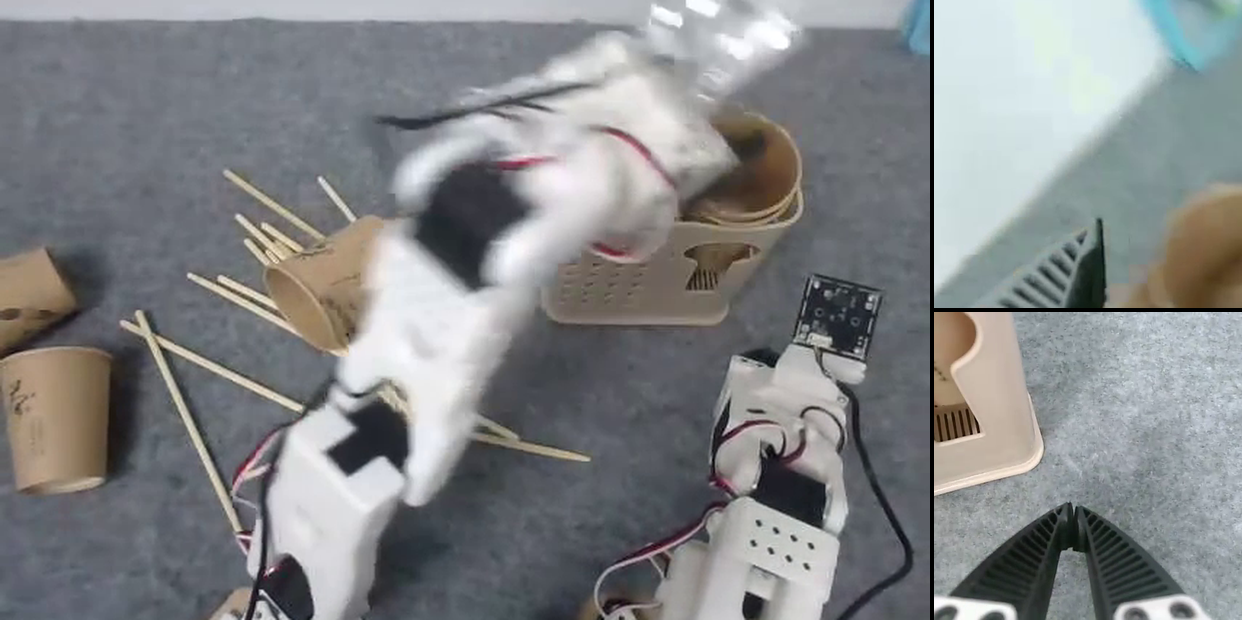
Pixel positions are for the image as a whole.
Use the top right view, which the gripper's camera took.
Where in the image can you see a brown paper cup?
(1223, 280)

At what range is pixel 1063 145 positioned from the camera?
0.542m

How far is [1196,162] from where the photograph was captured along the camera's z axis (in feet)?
1.431

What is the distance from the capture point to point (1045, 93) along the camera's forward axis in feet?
1.729

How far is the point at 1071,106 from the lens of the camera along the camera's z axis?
0.539 metres

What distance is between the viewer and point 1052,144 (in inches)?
21.14

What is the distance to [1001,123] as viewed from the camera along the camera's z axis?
0.508m

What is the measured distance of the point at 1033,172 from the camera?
1.751ft

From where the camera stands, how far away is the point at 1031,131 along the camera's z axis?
0.525 metres
